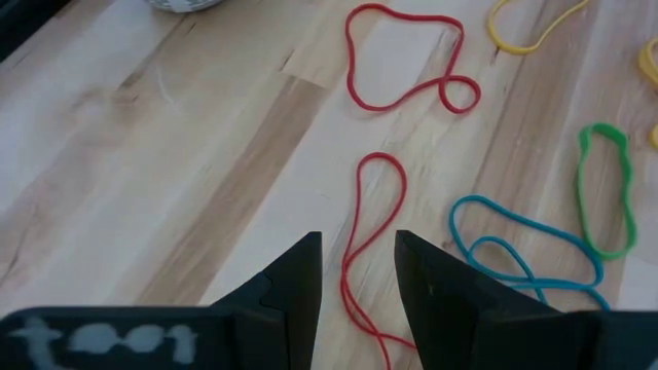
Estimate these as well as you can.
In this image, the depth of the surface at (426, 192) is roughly 7.0 in.
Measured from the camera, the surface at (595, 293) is 6.0 in away.
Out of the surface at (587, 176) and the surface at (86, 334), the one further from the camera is the surface at (587, 176).
